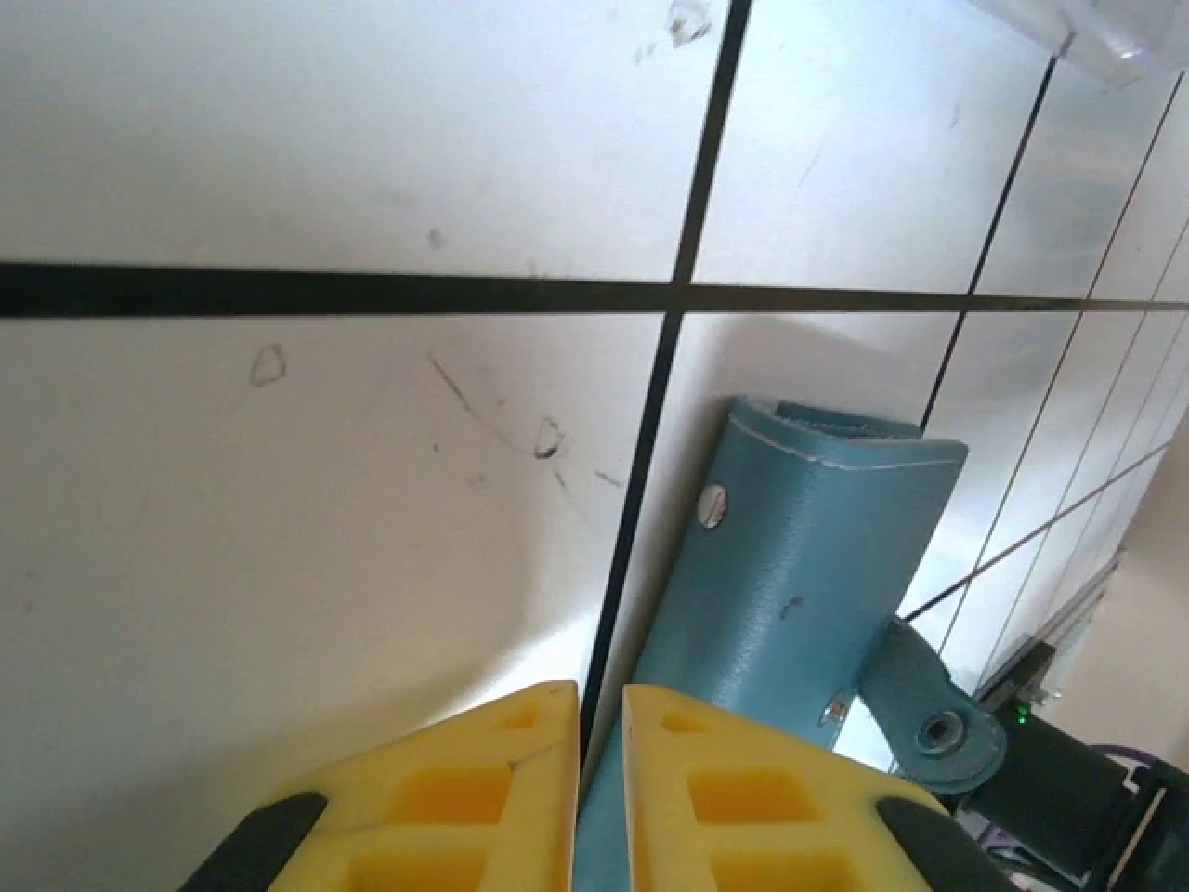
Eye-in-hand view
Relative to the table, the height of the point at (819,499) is 2 centimetres.
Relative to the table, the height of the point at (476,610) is 0 centimetres.
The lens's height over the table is 6 centimetres.
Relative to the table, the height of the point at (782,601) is 2 centimetres.
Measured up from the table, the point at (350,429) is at 0 centimetres.
